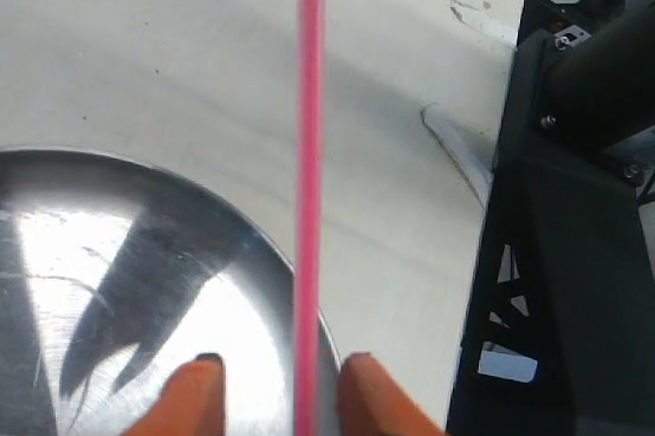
- Side of the silver plate at (72, 274) with respect to the end effector: left or right? Use a full sentence.
- The silver plate at (72, 274) lies to the gripper's left.
- How far should I advance the hand so its fingertips are level with the silver plate at (72, 274), in m? Use a full sentence.
- The along-axis distance from the fingertips to the silver plate at (72, 274) works out to 0.144 m.
